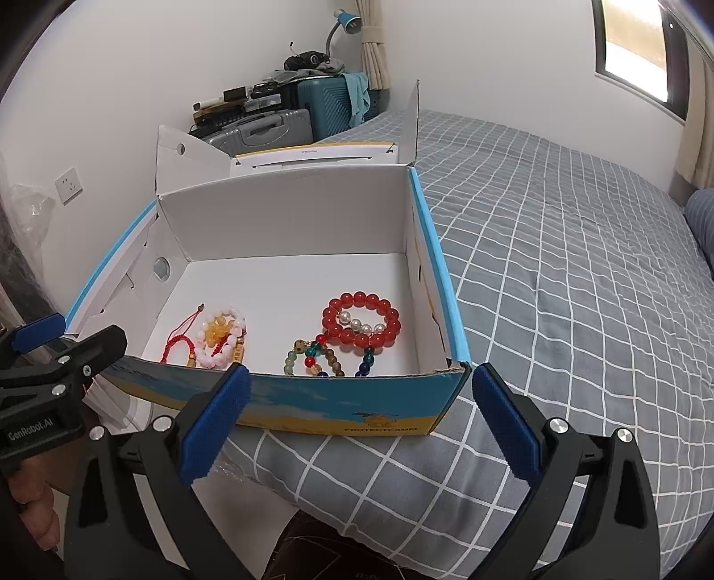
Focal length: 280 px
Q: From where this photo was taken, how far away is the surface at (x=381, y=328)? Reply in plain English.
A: The surface at (x=381, y=328) is at a depth of 258 mm.
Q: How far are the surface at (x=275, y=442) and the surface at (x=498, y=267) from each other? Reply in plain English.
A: Between the surface at (x=275, y=442) and the surface at (x=498, y=267), the distance is 326 mm.
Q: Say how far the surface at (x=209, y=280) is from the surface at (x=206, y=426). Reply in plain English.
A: The segment joining the surface at (x=209, y=280) and the surface at (x=206, y=426) has a length of 312 mm.
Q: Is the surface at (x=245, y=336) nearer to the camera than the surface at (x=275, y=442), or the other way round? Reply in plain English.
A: When the surface at (x=275, y=442) and the surface at (x=245, y=336) are compared by distance to the camera, the closer is the surface at (x=275, y=442).
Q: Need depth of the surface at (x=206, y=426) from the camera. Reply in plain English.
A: From the lens, the surface at (x=206, y=426) is about 68 mm away.
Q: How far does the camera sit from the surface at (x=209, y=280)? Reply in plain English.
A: The surface at (x=209, y=280) is at a depth of 330 mm.
